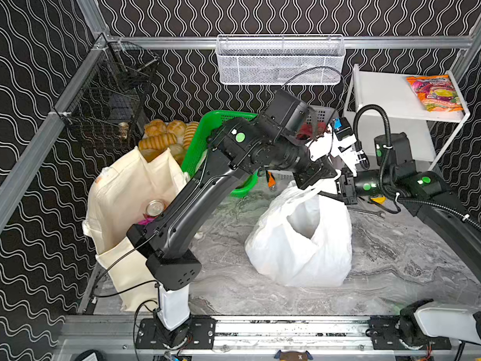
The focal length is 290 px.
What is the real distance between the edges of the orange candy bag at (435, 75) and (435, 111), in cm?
14.3
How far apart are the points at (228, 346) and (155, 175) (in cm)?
48.7
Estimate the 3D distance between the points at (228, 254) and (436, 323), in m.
0.562
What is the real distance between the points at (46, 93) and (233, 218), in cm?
61.6
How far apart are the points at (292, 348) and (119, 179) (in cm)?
63.1
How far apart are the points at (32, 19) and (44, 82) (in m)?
0.139
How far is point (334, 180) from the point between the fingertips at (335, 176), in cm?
2.1
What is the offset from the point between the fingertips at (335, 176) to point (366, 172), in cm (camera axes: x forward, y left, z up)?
1.6, -7.1, 0.8
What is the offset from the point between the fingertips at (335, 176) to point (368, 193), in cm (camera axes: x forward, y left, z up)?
1.0, -7.4, -3.7
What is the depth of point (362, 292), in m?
0.830
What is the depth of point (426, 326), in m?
0.625
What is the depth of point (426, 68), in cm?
104.3
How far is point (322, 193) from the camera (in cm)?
67.6
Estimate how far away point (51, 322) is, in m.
0.730
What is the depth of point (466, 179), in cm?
98.3
